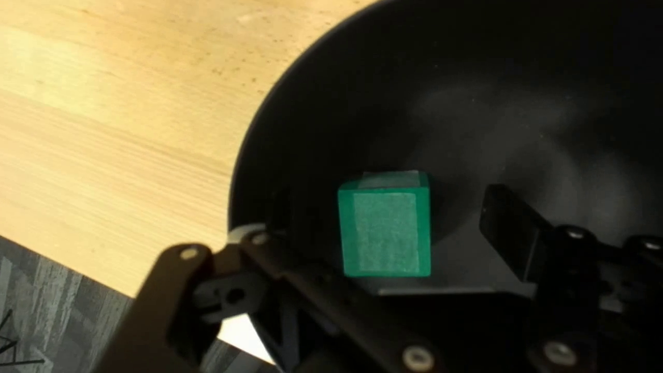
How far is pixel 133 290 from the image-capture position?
0.900 feet

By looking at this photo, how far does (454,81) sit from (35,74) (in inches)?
10.29

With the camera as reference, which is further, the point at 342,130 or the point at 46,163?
the point at 46,163

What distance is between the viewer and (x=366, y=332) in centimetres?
7.2

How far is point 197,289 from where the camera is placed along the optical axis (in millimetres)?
100

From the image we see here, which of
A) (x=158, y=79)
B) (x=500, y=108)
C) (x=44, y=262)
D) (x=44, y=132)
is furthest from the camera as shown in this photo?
(x=44, y=262)

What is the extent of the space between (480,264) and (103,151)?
0.236m

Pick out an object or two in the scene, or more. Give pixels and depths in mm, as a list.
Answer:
- green block (385, 234): 161 mm

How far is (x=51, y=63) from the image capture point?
240 mm

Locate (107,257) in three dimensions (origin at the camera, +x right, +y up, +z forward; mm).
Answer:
(-162, -50, 274)

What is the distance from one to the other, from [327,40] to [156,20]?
0.460 feet

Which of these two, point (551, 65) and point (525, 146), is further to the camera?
point (525, 146)

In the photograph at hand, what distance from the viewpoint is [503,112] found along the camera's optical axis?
0.158 meters

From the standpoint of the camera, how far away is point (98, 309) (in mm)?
1773

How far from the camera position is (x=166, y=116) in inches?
8.73

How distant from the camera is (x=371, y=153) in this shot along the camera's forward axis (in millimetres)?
179

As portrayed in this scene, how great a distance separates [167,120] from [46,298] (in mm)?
2211

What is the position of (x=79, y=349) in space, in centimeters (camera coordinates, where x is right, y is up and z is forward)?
(-127.9, -81.2, 192.0)
